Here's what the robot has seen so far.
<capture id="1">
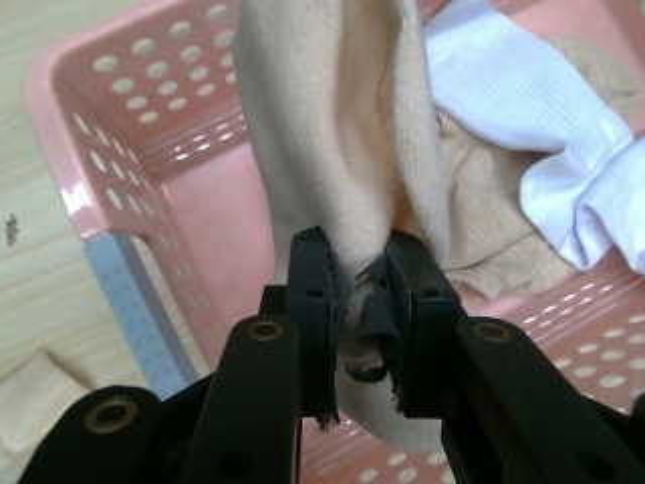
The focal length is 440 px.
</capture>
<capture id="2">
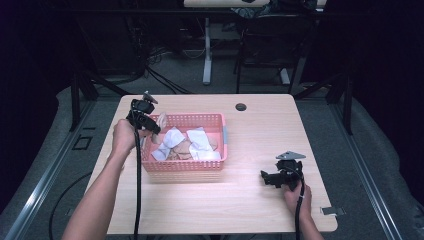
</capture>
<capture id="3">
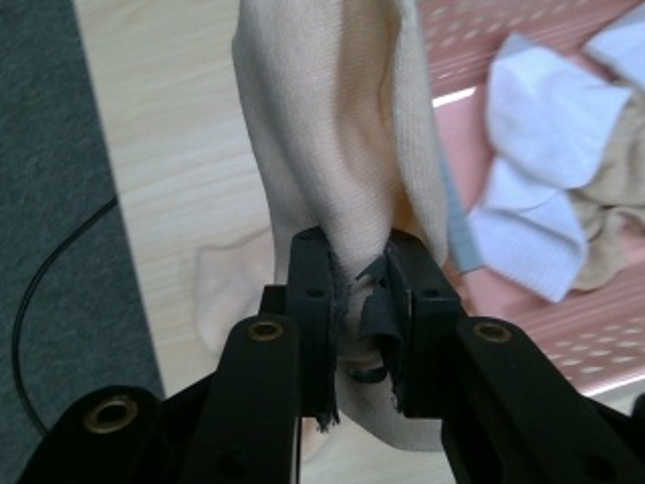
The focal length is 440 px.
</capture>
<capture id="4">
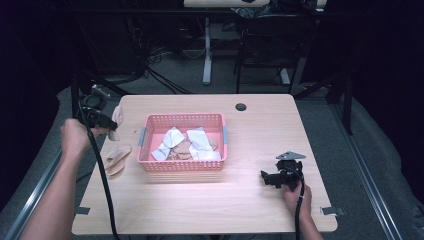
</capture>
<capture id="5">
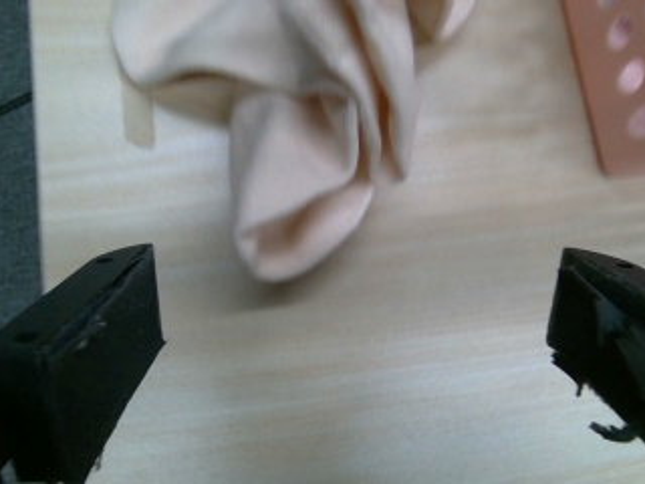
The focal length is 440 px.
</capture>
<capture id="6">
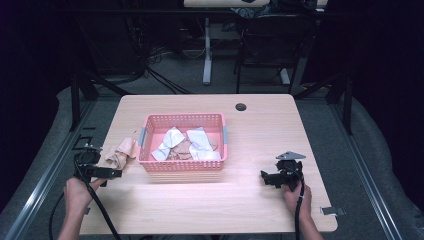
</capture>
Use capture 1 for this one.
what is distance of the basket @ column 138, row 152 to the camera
21.1 centimetres.
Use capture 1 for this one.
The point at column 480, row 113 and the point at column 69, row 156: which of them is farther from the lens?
The point at column 480, row 113 is more distant.
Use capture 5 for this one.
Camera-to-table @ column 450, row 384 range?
It's 14.4 centimetres away.
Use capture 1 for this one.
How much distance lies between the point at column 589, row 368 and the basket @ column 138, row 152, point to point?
They're about 23.1 centimetres apart.
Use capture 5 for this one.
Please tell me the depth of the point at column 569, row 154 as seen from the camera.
16.0 centimetres, roughly.
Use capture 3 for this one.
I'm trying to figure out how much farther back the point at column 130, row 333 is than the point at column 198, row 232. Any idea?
Just about 59.8 centimetres.
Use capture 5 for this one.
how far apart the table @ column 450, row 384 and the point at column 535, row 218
roughly 6.5 centimetres
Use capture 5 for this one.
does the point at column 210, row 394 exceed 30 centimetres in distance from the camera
No.
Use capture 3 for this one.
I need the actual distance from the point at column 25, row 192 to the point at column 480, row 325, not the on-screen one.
I'd say 107.6 centimetres.
